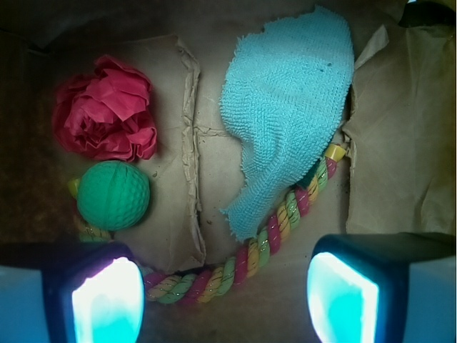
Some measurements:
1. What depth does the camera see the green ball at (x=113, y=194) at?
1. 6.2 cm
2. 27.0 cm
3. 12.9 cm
3
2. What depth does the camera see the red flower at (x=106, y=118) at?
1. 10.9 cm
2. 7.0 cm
1
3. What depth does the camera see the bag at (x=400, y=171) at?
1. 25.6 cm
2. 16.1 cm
2
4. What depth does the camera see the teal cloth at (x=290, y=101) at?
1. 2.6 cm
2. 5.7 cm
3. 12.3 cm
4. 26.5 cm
3
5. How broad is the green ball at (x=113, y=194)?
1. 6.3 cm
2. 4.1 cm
2
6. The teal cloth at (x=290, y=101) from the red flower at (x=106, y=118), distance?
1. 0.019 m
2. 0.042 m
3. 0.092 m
3
